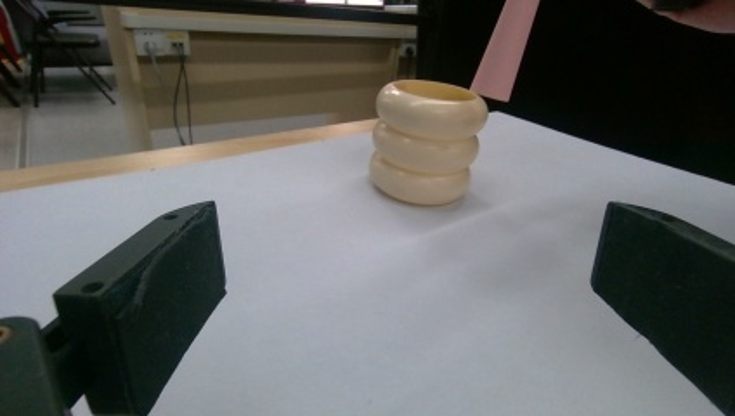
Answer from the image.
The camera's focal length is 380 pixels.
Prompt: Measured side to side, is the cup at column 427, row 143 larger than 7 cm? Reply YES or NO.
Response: YES

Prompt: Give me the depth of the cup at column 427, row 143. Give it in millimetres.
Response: approximately 327 mm

